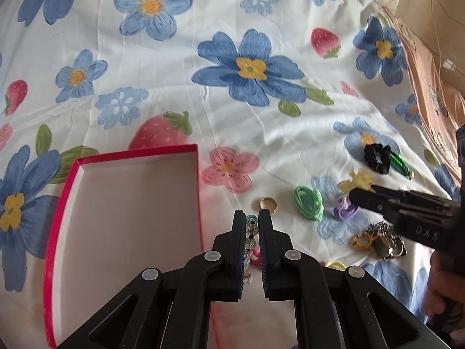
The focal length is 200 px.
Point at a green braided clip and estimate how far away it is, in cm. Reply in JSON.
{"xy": [308, 201], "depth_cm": 26.1}
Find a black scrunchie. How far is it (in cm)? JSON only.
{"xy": [374, 152], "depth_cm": 32.8}
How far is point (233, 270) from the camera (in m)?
0.07
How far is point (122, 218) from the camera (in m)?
0.21
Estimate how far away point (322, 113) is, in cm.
41.7
